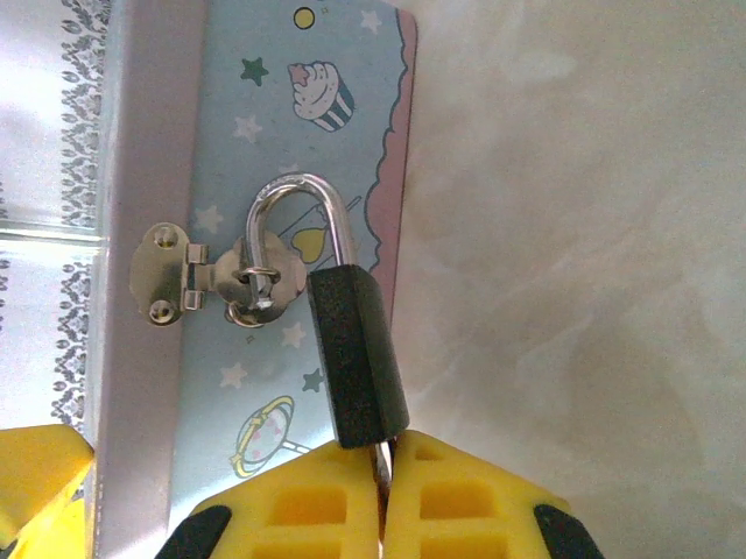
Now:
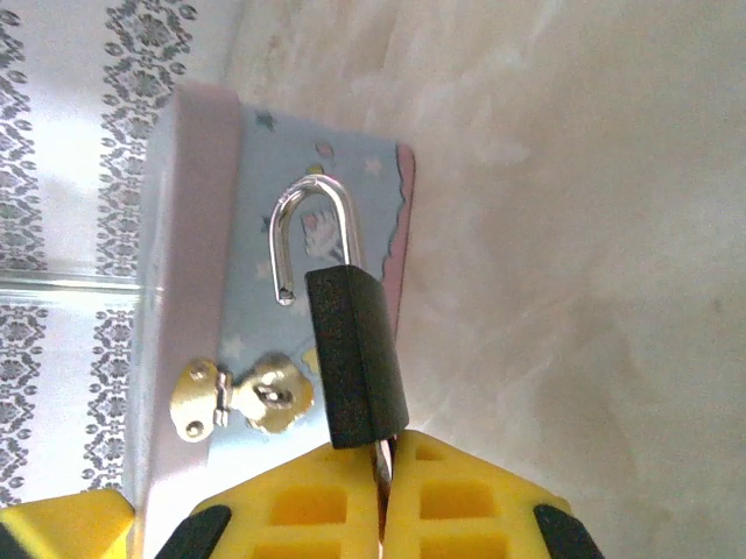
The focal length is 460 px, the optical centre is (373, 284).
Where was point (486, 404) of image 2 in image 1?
[502, 370]
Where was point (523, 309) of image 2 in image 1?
[556, 257]
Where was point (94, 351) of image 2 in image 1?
[62, 305]
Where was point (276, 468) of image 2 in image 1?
on the gripper
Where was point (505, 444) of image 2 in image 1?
[524, 417]
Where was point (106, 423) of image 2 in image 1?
[75, 380]
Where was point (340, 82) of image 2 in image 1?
out of view
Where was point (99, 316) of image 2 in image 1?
[66, 269]
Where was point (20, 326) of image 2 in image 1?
out of view
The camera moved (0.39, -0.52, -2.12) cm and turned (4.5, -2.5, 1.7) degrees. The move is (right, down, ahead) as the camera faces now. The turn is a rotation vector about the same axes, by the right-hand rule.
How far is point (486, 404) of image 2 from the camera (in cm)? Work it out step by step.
In image 1: (502, 370)
Lens distortion: small
With the camera's turn undone = (502, 370) rotated by (-4.5, 2.5, -1.7) degrees = (530, 405)
Disparity in x = 530 − 486 = 44 px
Pixels from centre = 530 − 373 = 157 px
Depth = (focal length × move right − pixels from centre × move ahead) / disparity = (460 × 0.39 − 157 × (-2.12)) / 44 = (179.4 − (-332.84)) / 44 = 512.24 / 44 = 11.6 cm
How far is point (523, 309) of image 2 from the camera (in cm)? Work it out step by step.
In image 1: (556, 257)
Lens distortion: small
With the camera's turn undone = (556, 257) rotated by (-4.5, 2.5, -1.7) degrees = (579, 287)
Disparity in x = 579 − 523 = 56 px
Pixels from centre = 579 − 373 = 206 px
Depth = (focal length × move right − pixels from centre × move ahead) / disparity = (460 × 0.39 − 206 × (-2.12)) / 56 = (179.4 − (-436.72)) / 56 = 616.12 / 56 = 11.0 cm
